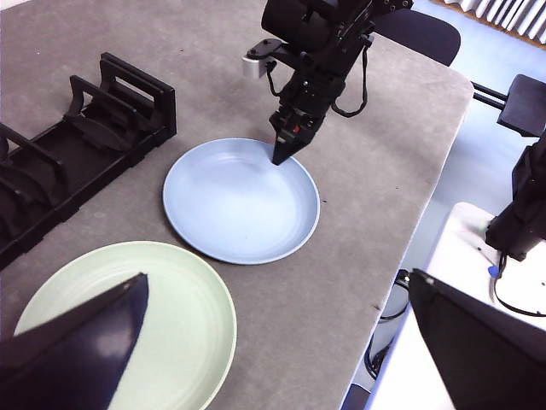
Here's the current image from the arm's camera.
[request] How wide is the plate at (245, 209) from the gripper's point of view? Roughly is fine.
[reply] 20 cm
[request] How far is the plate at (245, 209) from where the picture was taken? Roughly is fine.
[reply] 51 cm
